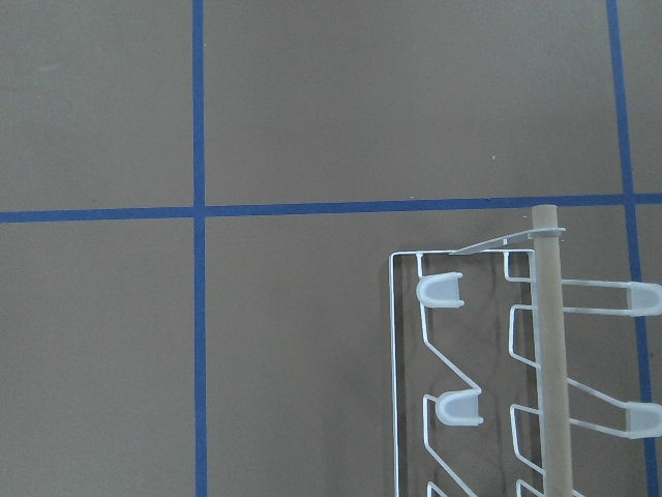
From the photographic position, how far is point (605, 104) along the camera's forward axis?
0.461m

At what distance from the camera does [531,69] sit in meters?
0.464

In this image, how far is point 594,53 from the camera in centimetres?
46.5

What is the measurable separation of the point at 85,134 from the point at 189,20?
149 millimetres

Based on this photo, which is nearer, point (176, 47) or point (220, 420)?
point (220, 420)

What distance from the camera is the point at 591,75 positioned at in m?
0.463

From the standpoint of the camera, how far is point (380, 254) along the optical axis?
44.8 cm

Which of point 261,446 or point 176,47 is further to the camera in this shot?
point 176,47

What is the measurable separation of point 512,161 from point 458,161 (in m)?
0.051

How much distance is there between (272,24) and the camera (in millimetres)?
467

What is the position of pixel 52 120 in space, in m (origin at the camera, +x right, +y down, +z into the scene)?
(-0.267, -0.124, 0.458)

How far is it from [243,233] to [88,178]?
15.6 cm

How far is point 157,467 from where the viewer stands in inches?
16.97

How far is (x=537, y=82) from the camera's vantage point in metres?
0.463

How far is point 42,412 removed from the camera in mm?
436

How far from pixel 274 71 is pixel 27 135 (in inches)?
9.59

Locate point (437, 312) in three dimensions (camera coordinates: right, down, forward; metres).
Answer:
(0.098, 0.057, 0.442)

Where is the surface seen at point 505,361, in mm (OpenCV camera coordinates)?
(159, 102, 439)

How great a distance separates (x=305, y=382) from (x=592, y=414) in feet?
0.861

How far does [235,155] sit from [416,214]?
0.180 meters
